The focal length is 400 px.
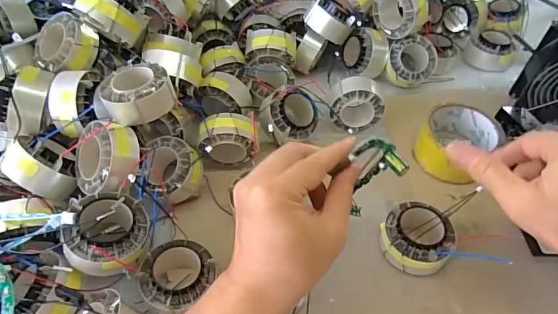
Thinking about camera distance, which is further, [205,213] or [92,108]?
[205,213]

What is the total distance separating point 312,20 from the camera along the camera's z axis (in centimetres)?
52.6

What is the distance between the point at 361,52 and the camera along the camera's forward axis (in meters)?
0.528

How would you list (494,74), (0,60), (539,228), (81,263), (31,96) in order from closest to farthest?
(539,228)
(81,263)
(31,96)
(0,60)
(494,74)

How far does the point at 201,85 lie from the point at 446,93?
1.087 feet

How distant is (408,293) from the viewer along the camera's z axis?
373 mm

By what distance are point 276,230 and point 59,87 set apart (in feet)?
0.843

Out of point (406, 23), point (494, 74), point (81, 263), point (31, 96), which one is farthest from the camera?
point (494, 74)

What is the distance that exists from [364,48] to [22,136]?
0.406 m

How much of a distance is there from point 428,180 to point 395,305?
154mm

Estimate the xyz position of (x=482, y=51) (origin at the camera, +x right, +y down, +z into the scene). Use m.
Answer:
(0.298, -0.155, 0.580)

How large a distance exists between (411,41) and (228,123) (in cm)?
28.7

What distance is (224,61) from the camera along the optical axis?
49.4 centimetres

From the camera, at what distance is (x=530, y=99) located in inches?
19.44

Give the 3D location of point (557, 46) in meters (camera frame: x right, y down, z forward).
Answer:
(0.311, -0.123, 0.442)

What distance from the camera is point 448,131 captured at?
1.617 feet

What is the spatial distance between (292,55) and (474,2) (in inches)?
12.20

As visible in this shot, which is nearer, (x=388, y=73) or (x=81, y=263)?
(x=81, y=263)

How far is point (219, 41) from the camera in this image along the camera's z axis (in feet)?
1.828

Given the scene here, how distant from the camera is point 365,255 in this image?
1.281 feet

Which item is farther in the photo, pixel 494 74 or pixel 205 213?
pixel 494 74

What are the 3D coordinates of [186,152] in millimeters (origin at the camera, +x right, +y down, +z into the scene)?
(-95, -4, 408)

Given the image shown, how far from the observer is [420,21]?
0.494m
